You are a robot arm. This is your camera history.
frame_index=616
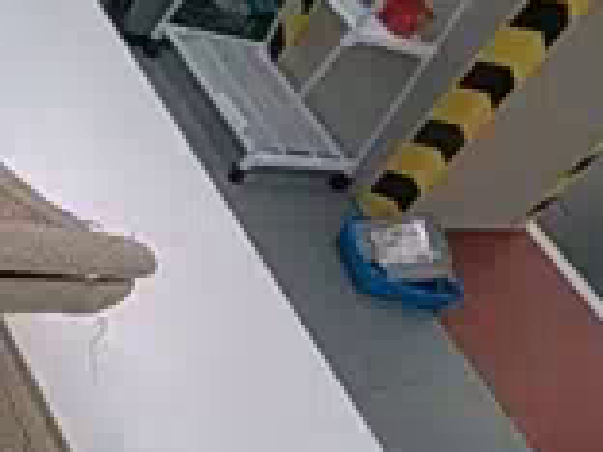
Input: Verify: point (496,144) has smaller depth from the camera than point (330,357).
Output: no
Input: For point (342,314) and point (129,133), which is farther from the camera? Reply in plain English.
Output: It would be point (342,314).
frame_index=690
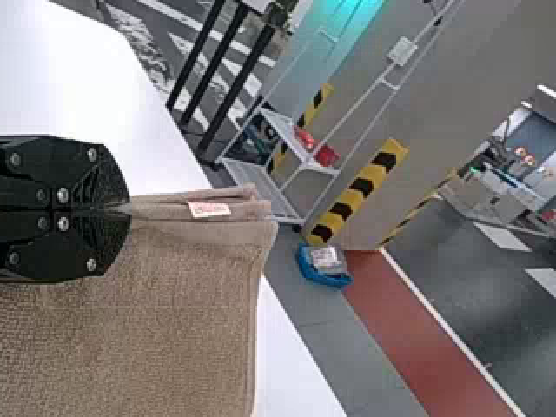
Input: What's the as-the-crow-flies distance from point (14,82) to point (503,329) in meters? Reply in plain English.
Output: Best guess: 3.72 metres.
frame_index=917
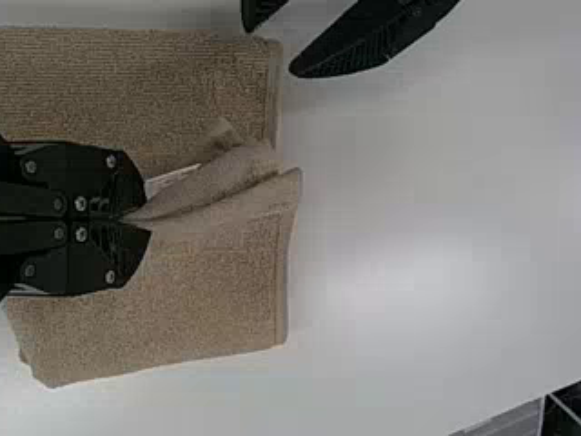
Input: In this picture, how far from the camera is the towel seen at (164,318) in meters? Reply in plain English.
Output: The towel seen at (164,318) sits about 0.26 metres away.
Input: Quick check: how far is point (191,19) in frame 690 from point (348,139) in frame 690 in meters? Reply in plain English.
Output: Roughly 4.56 metres in a straight line.
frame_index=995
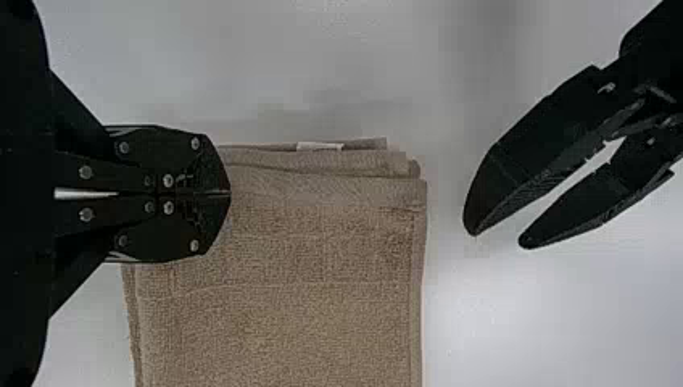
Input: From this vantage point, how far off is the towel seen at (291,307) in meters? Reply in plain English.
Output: 0.23 metres.
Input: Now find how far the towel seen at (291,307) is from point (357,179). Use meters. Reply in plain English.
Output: It comes to 0.09 metres.
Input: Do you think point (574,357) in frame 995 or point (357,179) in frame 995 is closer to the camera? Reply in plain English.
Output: Point (357,179) in frame 995 sits closer.
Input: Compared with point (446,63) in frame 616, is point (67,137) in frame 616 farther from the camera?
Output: no
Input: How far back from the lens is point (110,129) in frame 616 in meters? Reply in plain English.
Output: The camera is 0.47 metres from point (110,129) in frame 616.
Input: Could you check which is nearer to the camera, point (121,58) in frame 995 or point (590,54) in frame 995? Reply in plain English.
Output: Point (121,58) in frame 995, by the look of it.
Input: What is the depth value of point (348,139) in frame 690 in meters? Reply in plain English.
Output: 2.23 metres, roughly.
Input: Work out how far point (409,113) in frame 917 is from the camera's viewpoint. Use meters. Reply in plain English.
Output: Approximately 0.30 metres.
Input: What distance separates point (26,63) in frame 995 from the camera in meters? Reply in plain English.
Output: It's about 0.09 metres away.
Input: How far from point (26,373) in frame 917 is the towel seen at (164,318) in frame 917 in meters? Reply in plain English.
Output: Best guess: 0.12 metres.
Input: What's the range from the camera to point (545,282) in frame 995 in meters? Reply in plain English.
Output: Roughly 0.32 metres.
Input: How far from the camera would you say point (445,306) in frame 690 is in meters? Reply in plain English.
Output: Around 2.92 metres.
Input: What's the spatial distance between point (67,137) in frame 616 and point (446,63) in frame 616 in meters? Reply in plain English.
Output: Roughly 1.87 metres.
